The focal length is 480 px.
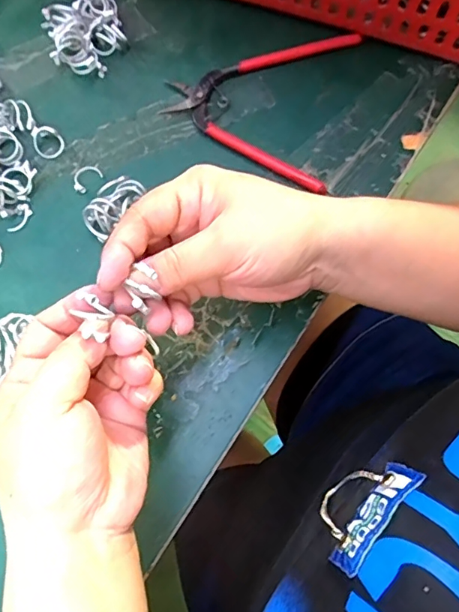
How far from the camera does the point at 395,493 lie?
0.682 ft

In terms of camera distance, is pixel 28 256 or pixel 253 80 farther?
pixel 253 80

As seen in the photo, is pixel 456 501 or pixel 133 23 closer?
pixel 456 501

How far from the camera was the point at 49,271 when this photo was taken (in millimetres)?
340

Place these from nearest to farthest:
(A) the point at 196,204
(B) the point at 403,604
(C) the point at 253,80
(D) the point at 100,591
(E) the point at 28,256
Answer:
1. (B) the point at 403,604
2. (D) the point at 100,591
3. (A) the point at 196,204
4. (E) the point at 28,256
5. (C) the point at 253,80

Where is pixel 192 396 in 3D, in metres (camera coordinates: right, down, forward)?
(-0.024, 0.058, 0.309)

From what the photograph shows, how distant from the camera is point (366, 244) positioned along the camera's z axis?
249mm

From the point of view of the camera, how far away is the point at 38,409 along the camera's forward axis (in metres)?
0.20

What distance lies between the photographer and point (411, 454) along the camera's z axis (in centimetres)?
22.4

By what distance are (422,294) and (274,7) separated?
0.27m

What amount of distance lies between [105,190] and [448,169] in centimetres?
104.0

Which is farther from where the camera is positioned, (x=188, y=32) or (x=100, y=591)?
(x=188, y=32)

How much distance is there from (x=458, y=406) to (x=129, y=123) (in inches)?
11.91

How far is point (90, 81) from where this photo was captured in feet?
1.28

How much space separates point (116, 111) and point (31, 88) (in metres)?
0.07

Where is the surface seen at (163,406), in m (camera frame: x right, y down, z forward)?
(-0.042, 0.064, 0.308)

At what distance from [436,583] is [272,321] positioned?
180 mm

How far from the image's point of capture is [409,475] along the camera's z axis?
8.34 inches

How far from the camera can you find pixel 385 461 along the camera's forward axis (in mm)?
234

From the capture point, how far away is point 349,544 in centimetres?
20.7

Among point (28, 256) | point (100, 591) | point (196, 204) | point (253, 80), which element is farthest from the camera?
point (253, 80)

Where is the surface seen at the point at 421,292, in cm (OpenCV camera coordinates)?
(10.8, -0.7, 27.2)

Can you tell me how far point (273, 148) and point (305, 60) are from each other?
87 mm
